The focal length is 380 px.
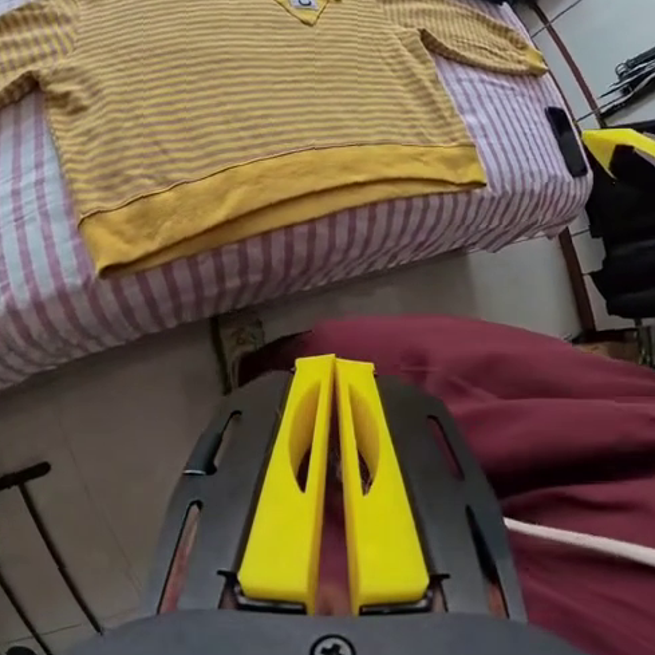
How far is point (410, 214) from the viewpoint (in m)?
0.661

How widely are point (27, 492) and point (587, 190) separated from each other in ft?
6.035

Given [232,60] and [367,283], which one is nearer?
[232,60]

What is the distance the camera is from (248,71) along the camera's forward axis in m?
0.556

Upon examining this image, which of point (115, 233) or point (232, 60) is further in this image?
point (232, 60)

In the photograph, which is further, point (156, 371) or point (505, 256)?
point (505, 256)

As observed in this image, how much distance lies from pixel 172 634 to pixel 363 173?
0.632 m

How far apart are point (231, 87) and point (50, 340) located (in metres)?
0.487

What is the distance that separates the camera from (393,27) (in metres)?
0.692

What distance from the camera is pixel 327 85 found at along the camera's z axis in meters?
0.614

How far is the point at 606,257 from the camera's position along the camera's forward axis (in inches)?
54.90

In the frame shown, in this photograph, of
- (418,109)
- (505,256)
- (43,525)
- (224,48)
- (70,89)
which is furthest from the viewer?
(505,256)

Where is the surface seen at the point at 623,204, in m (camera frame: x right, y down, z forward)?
(1.186, -0.519, 1.208)

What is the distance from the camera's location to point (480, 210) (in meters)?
0.744

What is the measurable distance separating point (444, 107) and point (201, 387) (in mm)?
902

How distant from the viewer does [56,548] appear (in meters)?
0.791

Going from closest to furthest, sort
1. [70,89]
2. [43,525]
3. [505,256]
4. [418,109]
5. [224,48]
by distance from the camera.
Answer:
[70,89] < [224,48] < [418,109] < [43,525] < [505,256]

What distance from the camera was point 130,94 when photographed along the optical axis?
0.477 metres

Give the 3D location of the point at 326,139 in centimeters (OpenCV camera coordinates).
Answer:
(-0.1, -31.1, 58.6)

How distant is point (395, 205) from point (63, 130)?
21.64 inches

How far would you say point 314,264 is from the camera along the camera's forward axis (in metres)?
0.646

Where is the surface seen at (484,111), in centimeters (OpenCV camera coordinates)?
(35.7, -49.7, 74.9)

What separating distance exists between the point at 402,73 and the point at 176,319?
0.660 meters
